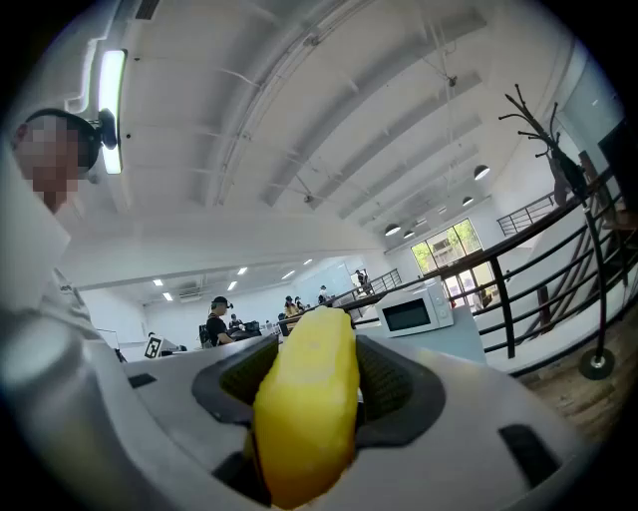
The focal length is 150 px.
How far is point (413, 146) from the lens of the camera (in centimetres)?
305.4

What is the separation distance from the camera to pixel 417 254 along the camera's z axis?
22.349ft

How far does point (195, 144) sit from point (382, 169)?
14.220 feet

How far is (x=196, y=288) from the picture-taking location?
17.377 ft

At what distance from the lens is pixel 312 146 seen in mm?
2288

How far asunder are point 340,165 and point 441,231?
5765mm

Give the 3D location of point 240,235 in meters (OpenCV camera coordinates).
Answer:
(-1.482, -0.482, 2.690)

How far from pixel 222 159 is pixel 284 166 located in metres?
1.233

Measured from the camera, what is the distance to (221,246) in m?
2.375

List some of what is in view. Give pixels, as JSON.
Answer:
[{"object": "cob", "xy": [307, 400]}]

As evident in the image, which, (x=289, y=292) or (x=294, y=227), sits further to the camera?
(x=289, y=292)

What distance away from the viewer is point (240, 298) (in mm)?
6095

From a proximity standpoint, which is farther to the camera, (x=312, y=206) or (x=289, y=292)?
(x=289, y=292)

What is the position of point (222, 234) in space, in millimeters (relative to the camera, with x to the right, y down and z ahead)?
(-1722, -473, 2448)

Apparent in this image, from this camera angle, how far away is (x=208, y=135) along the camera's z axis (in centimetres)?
141.6

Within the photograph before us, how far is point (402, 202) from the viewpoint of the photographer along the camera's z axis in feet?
17.137

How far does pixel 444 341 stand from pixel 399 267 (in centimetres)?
704.6

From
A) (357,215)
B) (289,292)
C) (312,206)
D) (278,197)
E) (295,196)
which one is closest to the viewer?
(278,197)
